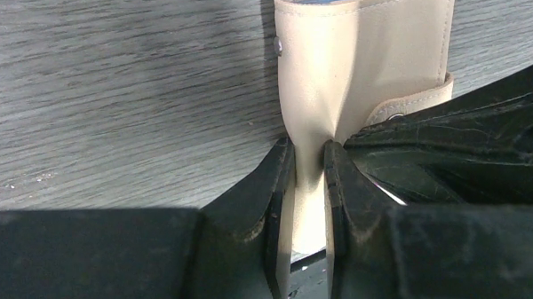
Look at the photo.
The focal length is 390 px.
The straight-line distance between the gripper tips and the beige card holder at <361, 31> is 5 cm.
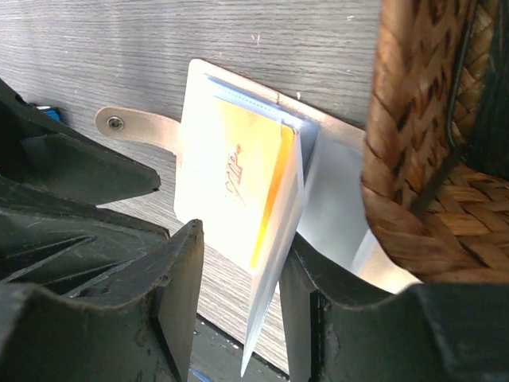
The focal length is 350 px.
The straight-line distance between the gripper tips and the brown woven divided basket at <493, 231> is 10 cm.
